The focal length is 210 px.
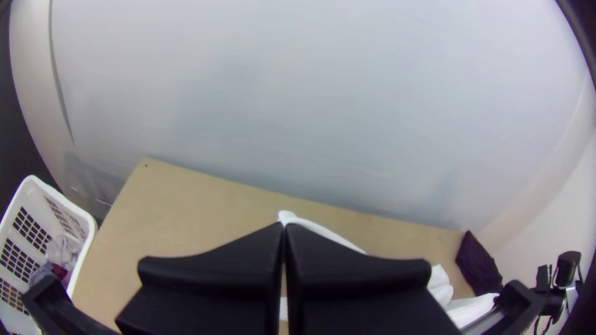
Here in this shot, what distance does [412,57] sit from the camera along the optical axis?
11.41 inches

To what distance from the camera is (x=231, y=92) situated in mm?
374

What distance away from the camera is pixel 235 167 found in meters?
0.498

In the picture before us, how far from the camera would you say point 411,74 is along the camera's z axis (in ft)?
1.029

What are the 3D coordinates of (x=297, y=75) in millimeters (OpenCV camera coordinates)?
(26, -167, 345)

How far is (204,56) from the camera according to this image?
32.4 centimetres

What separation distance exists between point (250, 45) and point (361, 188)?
422mm

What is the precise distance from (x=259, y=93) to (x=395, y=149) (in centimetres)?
32.0

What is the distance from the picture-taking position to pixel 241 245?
65 mm

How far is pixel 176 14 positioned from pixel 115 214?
0.414m

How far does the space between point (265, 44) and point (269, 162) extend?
25.8 centimetres

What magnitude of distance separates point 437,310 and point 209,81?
1.375ft

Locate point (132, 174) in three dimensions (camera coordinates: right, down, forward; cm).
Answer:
(-36.5, 0.8, 42.8)

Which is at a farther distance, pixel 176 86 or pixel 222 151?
pixel 222 151

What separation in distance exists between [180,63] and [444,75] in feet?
1.667

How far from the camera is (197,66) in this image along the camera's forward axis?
337 mm

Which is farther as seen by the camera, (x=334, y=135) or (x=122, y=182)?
(x=122, y=182)

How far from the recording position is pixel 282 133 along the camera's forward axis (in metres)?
0.432

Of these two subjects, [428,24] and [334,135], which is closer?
[428,24]

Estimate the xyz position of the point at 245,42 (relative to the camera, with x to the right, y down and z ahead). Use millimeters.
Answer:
(-62, -215, 307)

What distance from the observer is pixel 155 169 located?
1.507 feet

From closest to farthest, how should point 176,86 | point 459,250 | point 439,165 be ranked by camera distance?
1. point 176,86
2. point 439,165
3. point 459,250

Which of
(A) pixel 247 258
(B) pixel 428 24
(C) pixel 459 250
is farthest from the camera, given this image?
(C) pixel 459 250
